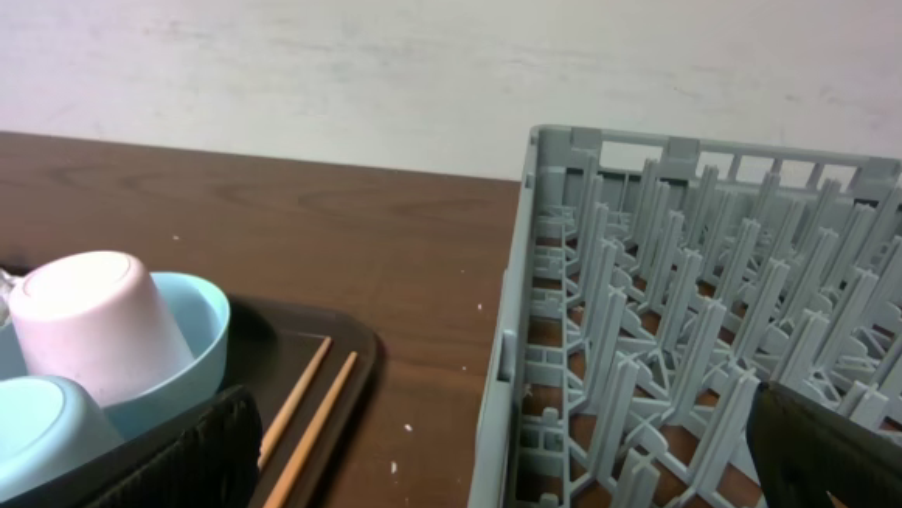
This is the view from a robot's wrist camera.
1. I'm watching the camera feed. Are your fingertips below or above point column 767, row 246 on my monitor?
below
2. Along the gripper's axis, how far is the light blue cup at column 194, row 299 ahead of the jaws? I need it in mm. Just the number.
200
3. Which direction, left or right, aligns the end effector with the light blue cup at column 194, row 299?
left
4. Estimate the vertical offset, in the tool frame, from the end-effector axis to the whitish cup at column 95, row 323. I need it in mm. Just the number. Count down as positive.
63
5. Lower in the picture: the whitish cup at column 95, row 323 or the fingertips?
the fingertips
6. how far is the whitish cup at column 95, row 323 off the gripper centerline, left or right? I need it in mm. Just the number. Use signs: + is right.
-190
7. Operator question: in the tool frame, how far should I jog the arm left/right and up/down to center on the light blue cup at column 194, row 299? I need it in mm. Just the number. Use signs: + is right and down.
(-189, 92)
